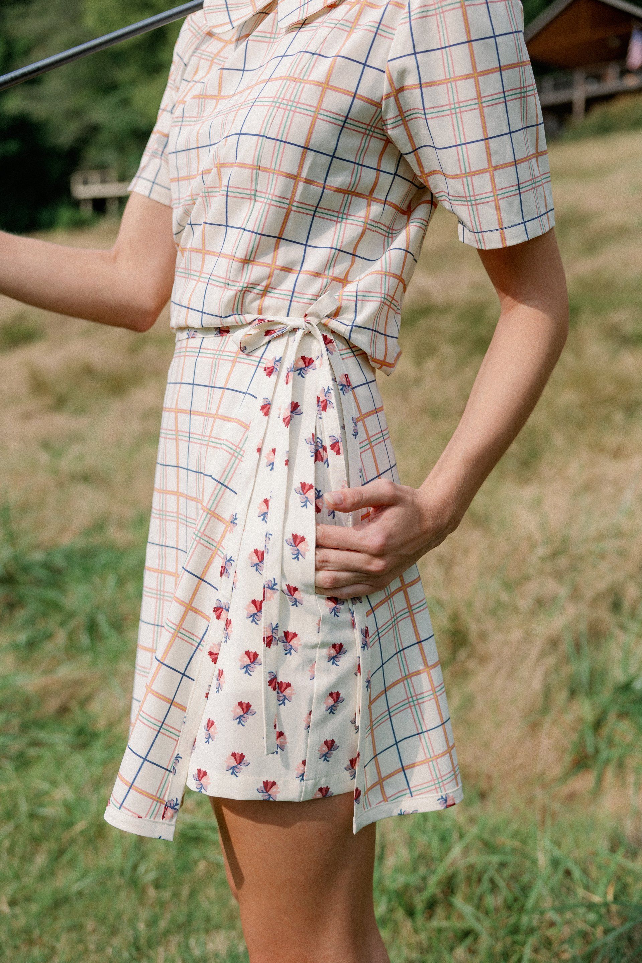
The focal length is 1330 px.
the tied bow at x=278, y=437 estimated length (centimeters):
50
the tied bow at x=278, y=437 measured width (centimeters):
13
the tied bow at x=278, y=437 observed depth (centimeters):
145
